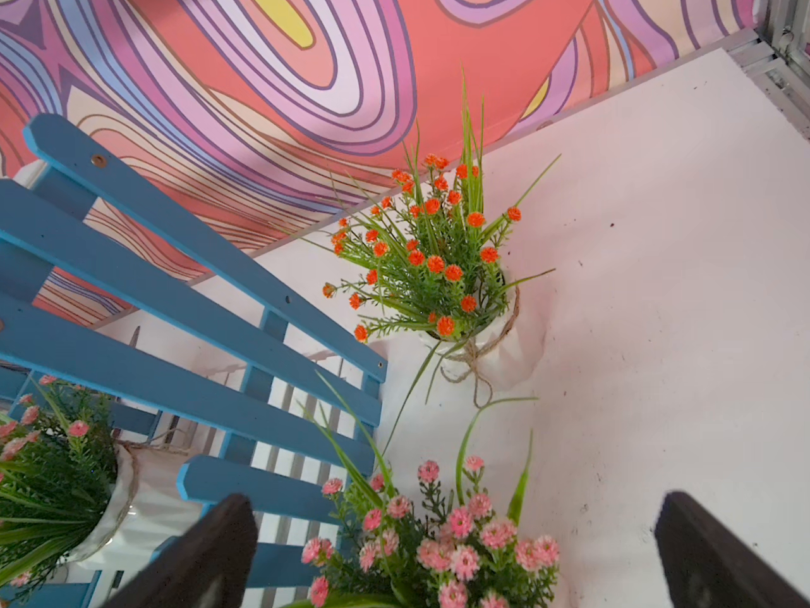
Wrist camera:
Q1. Is the white pot at (149, 513) positioned to the left or right of the gripper in this frame?
A1. left

Q2. right shift needed to reach the pink plant at (318, 595)?
A2. no

Q3. How big a vertical shift, in the gripper's own frame, aims the gripper at the pink plant at (318, 595) in centimetres? No need to be exact. Positive means down.
A3. +12

Q4. In the direction the gripper is pointing, how far off is the pink plant at (318, 595) in centimetres? No need to be exact.
A4. 5

Q5. What's the depth to the white pot at (149, 513) in centimetres? No need to be exact.
A5. 36

